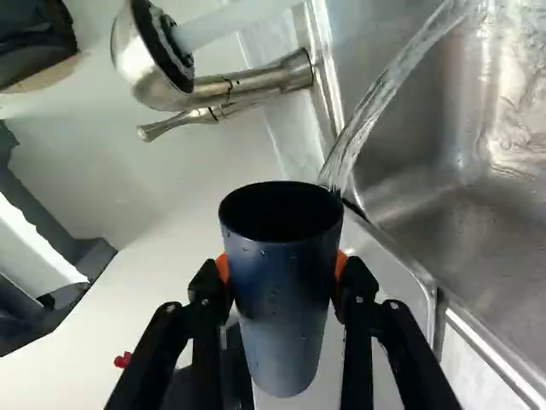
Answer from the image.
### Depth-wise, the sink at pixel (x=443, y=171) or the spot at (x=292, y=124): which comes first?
sink at pixel (x=443, y=171)

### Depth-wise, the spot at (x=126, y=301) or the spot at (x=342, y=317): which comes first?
spot at (x=342, y=317)

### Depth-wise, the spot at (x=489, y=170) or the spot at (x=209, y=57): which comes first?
spot at (x=489, y=170)

